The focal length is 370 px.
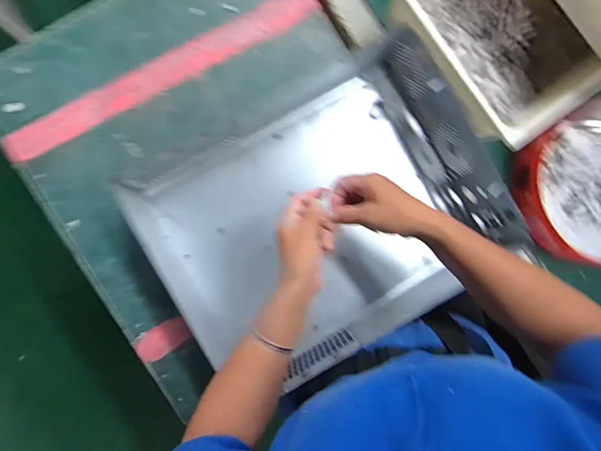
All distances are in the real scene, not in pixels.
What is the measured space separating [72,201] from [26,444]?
50.53 inches

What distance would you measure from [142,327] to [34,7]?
130.4cm

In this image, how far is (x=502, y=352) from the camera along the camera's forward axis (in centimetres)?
54.6

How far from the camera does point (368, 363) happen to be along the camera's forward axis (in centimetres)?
42.0

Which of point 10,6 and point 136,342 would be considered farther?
point 10,6

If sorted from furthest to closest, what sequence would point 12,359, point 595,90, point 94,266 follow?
point 12,359 > point 94,266 > point 595,90

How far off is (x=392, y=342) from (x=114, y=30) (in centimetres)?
58.2

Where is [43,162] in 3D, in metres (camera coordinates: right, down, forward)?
(-0.374, -0.092, 0.541)

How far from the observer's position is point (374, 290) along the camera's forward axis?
557 mm

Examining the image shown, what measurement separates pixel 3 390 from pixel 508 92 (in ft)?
5.737

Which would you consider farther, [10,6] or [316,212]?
[10,6]

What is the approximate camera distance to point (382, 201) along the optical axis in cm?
40.4

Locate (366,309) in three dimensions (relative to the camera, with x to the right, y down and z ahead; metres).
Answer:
(0.098, 0.124, 0.552)

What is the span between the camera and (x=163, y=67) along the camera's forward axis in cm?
56.2

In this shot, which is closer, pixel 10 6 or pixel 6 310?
pixel 10 6

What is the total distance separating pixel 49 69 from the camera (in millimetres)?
536

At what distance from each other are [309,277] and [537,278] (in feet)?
0.762

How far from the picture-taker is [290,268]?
0.413 metres

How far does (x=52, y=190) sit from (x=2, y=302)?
1123 mm

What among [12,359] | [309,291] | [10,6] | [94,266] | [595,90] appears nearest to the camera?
[309,291]

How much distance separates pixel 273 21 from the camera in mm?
563

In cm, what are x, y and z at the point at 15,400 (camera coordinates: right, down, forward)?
(-101.4, 62.2, 132.8)

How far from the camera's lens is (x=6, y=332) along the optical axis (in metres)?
1.345
